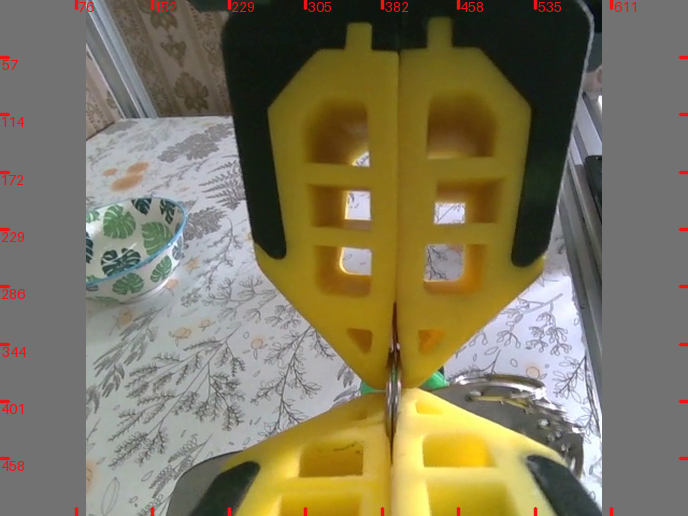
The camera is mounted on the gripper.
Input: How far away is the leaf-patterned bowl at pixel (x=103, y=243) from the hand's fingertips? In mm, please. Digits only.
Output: 406
